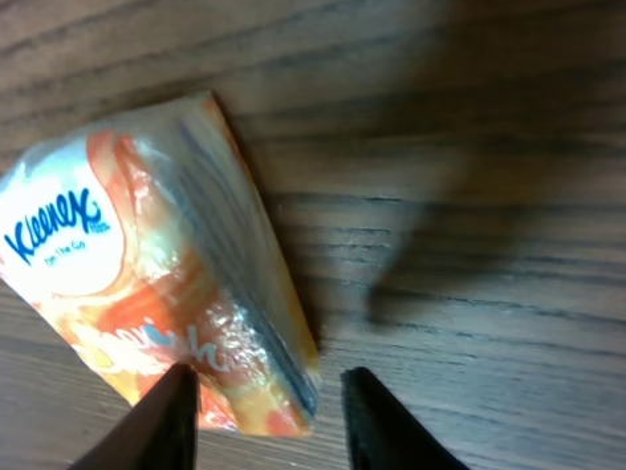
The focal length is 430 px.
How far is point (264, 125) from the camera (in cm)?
8.2
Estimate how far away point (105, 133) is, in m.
0.069
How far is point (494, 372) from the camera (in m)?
0.097
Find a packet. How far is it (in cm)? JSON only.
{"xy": [120, 229], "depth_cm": 7.1}
